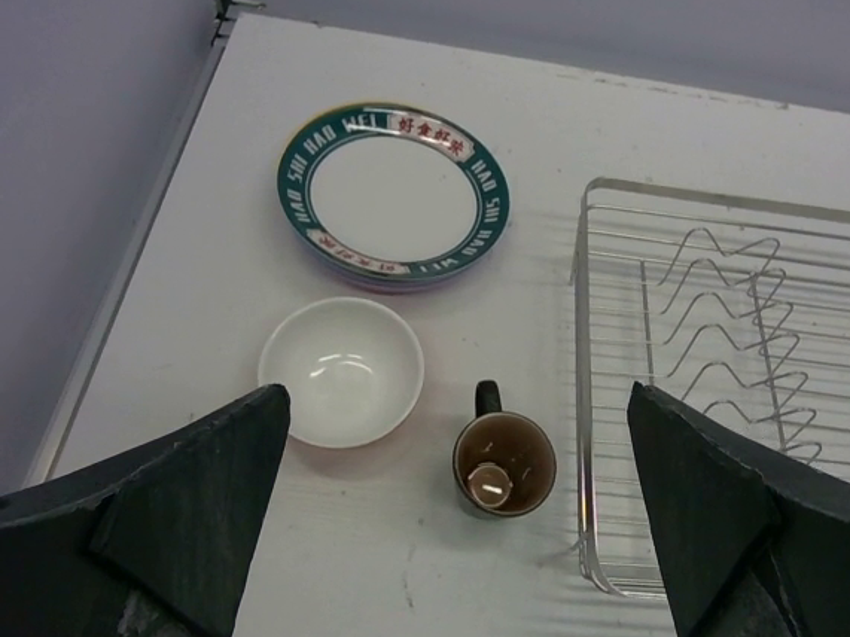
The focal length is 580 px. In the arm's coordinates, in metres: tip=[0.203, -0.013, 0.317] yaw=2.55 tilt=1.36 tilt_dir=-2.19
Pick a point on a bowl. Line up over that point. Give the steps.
Bowl: at (346, 356)
Spot straight below the gripper: (414, 568)
Error right in the picture ≈ -0.064 m
Error up in the picture ≈ 0.152 m
Picture right, in the arm's axes = (cos(yaw), sin(yaw)) = (cos(2.55), sin(2.55)) = (-0.830, 0.558)
Picture up, in the arm's axes = (-sin(yaw), cos(yaw)) = (-0.558, -0.830)
Move = error right × picture right + error up × picture up = -0.064 × (-0.830, 0.558) + 0.152 × (-0.558, -0.830) = (-0.032, -0.162) m
Target = tip + move = (0.203, -0.013) + (-0.032, -0.162) = (0.171, -0.175) m
Length of the move = √((-0.032)² + (-0.162)²) = 0.165 m
Lined up before moving (within 0.02 m)? 0.165 ≥ 0.02, so no
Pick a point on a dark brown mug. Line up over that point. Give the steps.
Dark brown mug: at (503, 457)
Spot straight below the gripper: (414, 568)
Error right in the picture ≈ 0.061 m
Error up in the picture ≈ 0.076 m
Picture right, in the arm's axes = (cos(yaw), sin(yaw)) = (cos(2.55), sin(2.55)) = (-0.830, 0.558)
Picture up, in the arm's axes = (-sin(yaw), cos(yaw)) = (-0.558, -0.830)
Move = error right × picture right + error up × picture up = 0.061 × (-0.830, 0.558) + 0.076 × (-0.558, -0.830) = (-0.093, -0.029) m
Target = tip + move = (0.203, -0.013) + (-0.093, -0.029) = (0.110, -0.042) m
Length of the move = √((-0.093)² + (-0.029)²) = 0.097 m
Lined up before moving (within 0.02 m)? 0.097 ≥ 0.02, so no
